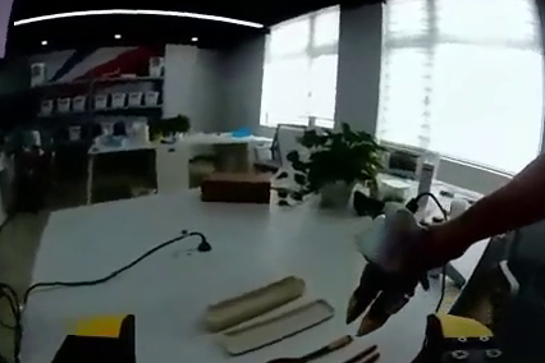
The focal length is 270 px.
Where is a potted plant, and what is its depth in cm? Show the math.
Location: (342, 160)
Edges: (295, 173), (380, 159)
Apparent size = √((380 − 295)² + (173 − 159)²) = 86 px
True size ≈ 37.7 cm
Depth = focal length × true size ÷ apparent size = 270 × 37.7 ÷ 86 = 118.4 cm
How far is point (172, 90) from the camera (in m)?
5.27
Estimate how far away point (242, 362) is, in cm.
38.7
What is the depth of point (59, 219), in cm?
78.6
